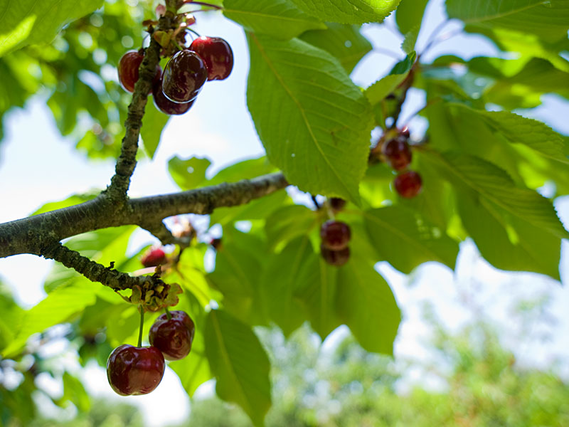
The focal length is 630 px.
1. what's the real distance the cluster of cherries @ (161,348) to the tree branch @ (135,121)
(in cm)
9.0 centimeters or so.
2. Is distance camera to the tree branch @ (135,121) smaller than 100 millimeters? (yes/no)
No
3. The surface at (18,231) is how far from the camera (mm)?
Estimated at 210 millimeters.
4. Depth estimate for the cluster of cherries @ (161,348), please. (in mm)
Approximately 249 millimeters.
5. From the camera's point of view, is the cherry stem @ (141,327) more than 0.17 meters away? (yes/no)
Yes
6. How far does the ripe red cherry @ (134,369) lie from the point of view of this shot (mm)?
232 millimeters from the camera.
